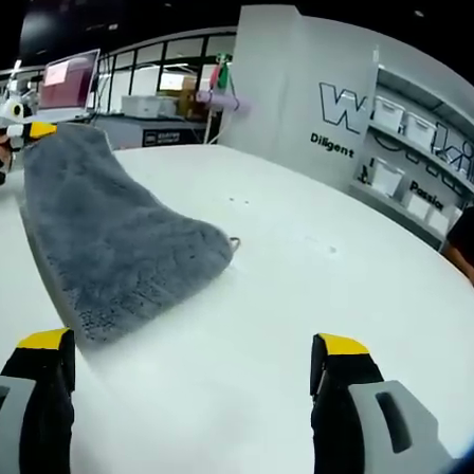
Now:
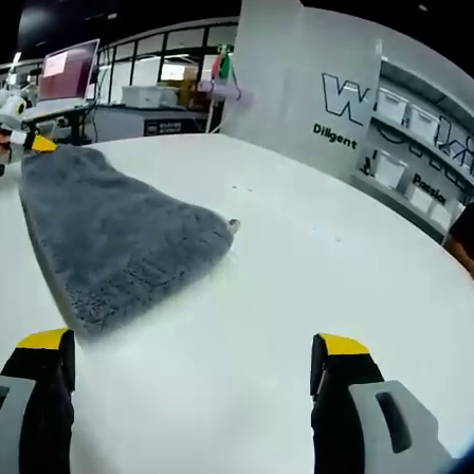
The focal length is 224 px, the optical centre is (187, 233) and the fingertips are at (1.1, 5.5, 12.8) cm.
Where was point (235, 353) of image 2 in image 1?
[235, 366]
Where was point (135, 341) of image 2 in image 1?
[139, 356]
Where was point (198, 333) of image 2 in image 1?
[199, 348]
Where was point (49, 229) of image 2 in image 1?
[53, 243]
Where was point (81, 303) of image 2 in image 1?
[93, 324]
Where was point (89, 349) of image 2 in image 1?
[93, 364]
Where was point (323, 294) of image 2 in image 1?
[321, 306]
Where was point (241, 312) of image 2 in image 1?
[241, 327]
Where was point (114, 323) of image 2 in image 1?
[120, 341]
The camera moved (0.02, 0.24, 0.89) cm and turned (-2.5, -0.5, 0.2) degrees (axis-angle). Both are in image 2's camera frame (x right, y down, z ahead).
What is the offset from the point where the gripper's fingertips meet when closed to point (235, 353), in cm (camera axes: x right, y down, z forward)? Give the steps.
Same point in image 1: (235, 366)
Lens distortion: too large to triangulate
Depth by eye ≈ 16.0 cm
Right of the camera ≈ 3.8 cm
Down from the camera ≈ 9.8 cm
From the fingertips = (right, down, depth) − fingertips = (3.8, 9.8, 16.0) − (1.1, 5.5, 12.8) = (2.7, 4.3, 3.2) cm
Between the fingers? no
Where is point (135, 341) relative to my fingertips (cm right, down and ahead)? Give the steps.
Same point in image 1: (139, 356)
Lens distortion: too large to triangulate
Depth by eye ≈ 16.0 cm
Right of the camera ≈ -4.1 cm
Down from the camera ≈ 8.6 cm
From the fingertips = (right, down, depth) − fingertips = (-4.1, 8.6, 16.0) − (1.1, 5.5, 12.8) = (-5.2, 3.1, 3.2) cm
Between the fingers? no
